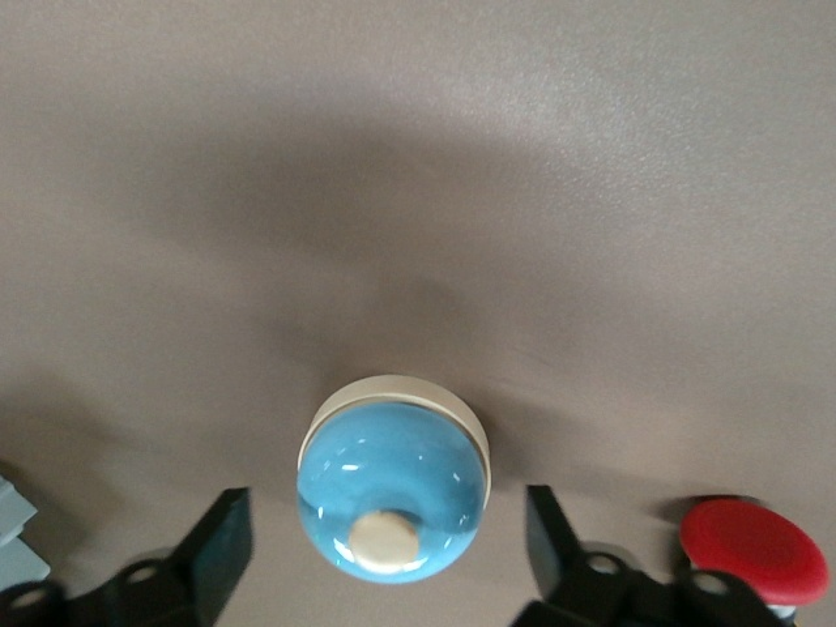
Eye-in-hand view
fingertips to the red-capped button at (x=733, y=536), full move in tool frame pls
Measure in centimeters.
10.8 to the right, 0.8 down, 1.0 back
